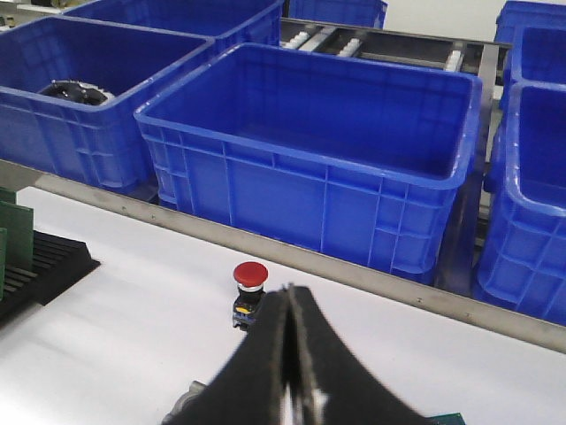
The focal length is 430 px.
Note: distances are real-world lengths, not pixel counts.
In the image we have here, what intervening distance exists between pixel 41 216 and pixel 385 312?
0.541m

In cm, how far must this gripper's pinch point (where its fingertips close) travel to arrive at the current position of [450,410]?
39.5

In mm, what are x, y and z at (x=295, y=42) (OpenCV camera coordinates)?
(45, -468, 1279)

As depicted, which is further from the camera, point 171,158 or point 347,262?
point 171,158

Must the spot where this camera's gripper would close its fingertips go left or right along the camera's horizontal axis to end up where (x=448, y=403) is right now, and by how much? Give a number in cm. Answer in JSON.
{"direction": "right", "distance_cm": 16.5}

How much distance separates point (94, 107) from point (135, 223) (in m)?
0.185

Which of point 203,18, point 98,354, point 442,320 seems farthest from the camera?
point 203,18

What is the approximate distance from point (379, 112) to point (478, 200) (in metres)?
0.221

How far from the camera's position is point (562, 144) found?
67.6 cm

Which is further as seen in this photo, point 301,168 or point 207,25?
point 207,25

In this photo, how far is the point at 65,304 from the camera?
0.531 metres

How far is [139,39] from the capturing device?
0.894 metres

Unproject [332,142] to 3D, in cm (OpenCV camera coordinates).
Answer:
(9.9, -11.4, 82.3)

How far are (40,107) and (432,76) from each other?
0.602 m

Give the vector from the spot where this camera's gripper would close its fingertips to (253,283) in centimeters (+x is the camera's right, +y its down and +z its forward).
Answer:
(-3.2, 5.6, 35.4)

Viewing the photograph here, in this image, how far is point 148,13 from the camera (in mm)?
1219

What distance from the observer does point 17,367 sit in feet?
1.476

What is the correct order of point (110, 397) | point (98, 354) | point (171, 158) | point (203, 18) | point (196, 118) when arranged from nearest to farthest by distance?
point (110, 397) < point (98, 354) < point (171, 158) < point (196, 118) < point (203, 18)

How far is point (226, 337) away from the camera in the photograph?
49.7 cm

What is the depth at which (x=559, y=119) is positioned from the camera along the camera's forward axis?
2.166 feet

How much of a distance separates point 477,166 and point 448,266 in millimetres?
275

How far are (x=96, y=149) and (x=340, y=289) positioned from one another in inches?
16.31

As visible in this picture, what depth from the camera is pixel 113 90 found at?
3.245ft

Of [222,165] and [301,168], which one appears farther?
[222,165]

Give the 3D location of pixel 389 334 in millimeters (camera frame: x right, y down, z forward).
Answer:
(128, 154, 513)

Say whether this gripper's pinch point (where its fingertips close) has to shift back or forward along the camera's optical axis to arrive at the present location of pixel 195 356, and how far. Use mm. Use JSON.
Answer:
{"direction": "forward", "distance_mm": 356}

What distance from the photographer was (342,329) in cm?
51.6
